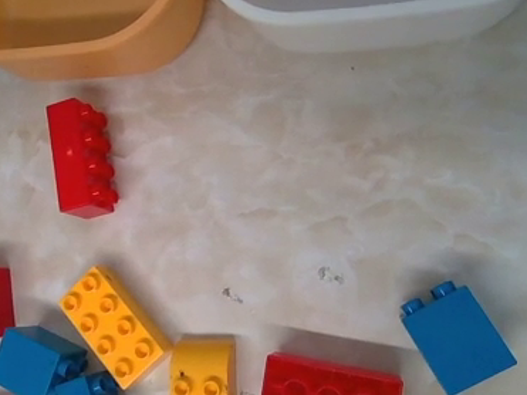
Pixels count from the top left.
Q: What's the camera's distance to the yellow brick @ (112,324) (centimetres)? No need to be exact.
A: 31 centimetres
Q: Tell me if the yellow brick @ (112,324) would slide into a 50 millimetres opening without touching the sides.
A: yes
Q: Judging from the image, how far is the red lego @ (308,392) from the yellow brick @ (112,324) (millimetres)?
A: 110 millimetres
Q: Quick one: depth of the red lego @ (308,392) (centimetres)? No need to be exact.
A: 27 centimetres
